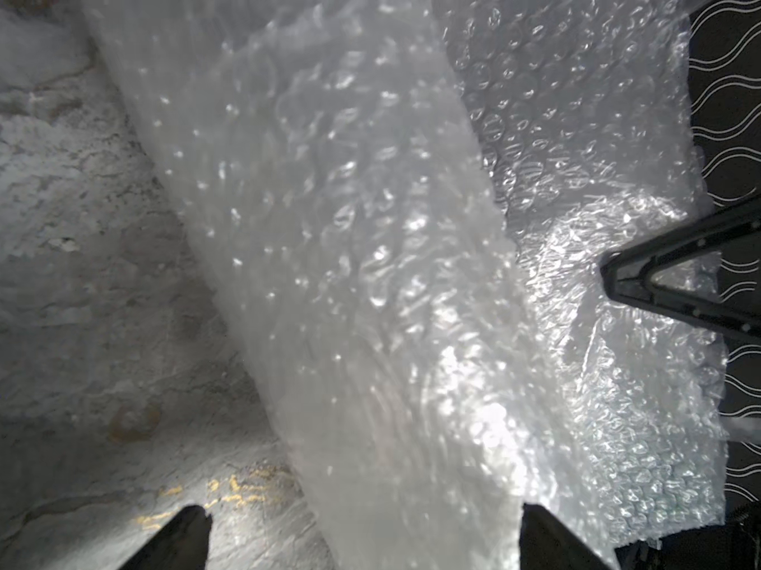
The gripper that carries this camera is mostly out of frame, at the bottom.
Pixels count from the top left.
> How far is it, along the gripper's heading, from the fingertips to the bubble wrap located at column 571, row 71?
12.7 centimetres
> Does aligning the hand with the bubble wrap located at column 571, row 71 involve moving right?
yes
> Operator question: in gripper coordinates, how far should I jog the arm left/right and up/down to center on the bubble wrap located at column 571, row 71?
right by 8.7 centimetres / up by 10.5 centimetres
